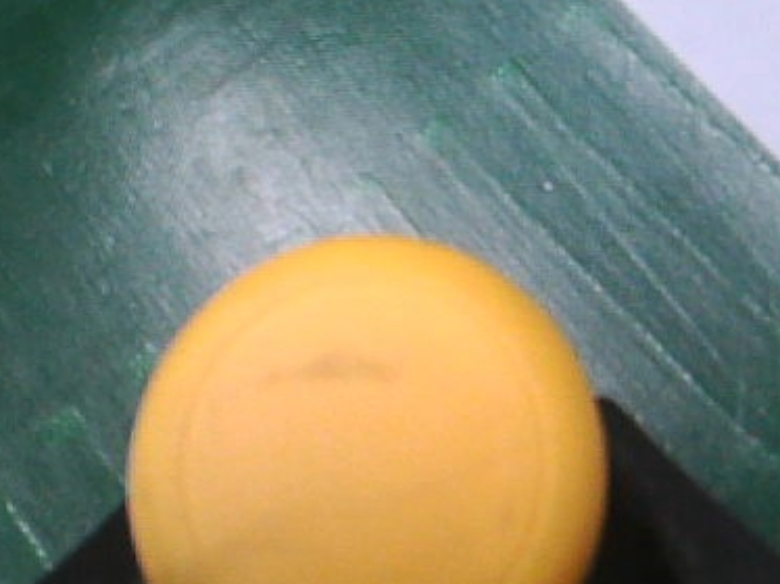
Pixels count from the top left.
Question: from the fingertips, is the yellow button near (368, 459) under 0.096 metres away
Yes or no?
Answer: Yes

